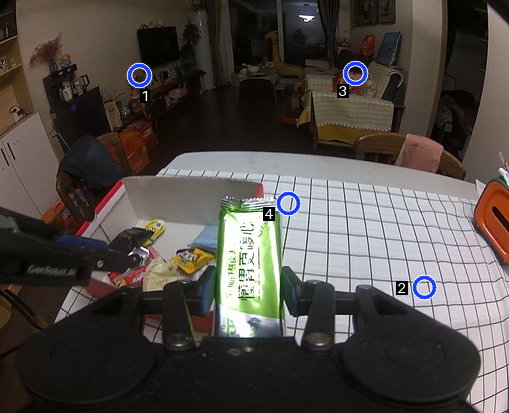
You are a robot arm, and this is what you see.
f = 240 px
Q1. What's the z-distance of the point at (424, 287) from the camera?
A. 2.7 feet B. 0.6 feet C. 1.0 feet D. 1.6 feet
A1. C. 1.0 feet

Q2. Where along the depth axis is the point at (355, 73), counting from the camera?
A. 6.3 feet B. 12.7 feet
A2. A. 6.3 feet

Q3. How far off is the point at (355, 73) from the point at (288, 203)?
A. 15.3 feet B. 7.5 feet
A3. B. 7.5 feet

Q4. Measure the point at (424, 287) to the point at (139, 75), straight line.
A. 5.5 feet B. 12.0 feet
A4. B. 12.0 feet

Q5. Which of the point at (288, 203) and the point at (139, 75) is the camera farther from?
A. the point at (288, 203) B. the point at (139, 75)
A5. B. the point at (139, 75)

